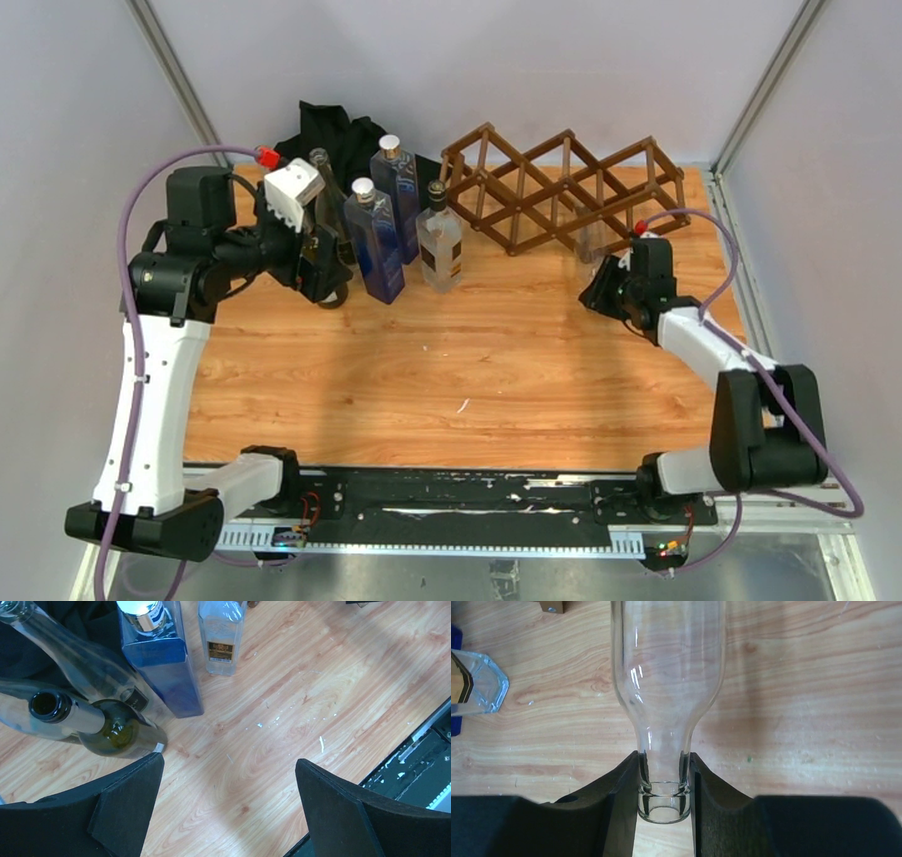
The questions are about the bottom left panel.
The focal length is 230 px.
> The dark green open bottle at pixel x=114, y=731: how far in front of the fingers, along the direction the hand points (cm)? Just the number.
8.7
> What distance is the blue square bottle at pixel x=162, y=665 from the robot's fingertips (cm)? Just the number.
14.2
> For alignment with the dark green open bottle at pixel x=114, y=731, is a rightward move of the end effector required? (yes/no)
no
